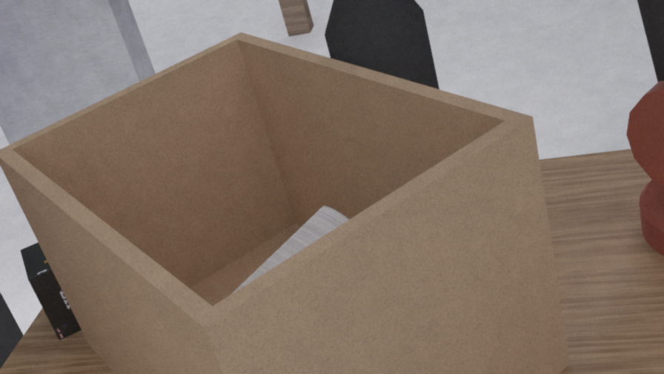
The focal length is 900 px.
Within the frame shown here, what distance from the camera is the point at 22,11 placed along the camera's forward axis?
239.6 centimetres

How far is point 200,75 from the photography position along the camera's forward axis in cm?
85.6

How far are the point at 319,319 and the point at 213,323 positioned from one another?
0.238ft

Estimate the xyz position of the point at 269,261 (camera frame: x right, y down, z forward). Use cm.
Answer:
(-4.8, 5.8, 69.5)

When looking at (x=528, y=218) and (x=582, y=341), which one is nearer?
(x=528, y=218)

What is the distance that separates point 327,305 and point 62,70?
6.929 ft

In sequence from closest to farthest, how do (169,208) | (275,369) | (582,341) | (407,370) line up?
(275,369)
(407,370)
(582,341)
(169,208)

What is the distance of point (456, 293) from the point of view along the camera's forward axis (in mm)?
599

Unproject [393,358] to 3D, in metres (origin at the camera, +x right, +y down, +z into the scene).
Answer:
(0.040, 0.110, 0.580)

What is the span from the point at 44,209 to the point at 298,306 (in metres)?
0.28

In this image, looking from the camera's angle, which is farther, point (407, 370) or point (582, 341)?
point (582, 341)

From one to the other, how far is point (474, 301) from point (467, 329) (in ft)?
0.07

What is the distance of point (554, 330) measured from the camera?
2.221 ft

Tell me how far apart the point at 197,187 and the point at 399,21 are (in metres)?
0.28

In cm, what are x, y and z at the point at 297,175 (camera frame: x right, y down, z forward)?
(-3.5, -1.2, 90.9)

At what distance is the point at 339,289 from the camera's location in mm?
535

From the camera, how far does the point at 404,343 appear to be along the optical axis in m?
0.58

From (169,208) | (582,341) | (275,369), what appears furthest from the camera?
(169,208)

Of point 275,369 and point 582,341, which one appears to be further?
point 582,341

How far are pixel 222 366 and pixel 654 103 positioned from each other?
1.365 ft

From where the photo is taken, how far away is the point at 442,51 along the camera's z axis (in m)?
2.89

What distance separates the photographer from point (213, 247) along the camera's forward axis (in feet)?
3.02

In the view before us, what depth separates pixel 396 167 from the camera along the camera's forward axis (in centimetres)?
74.3
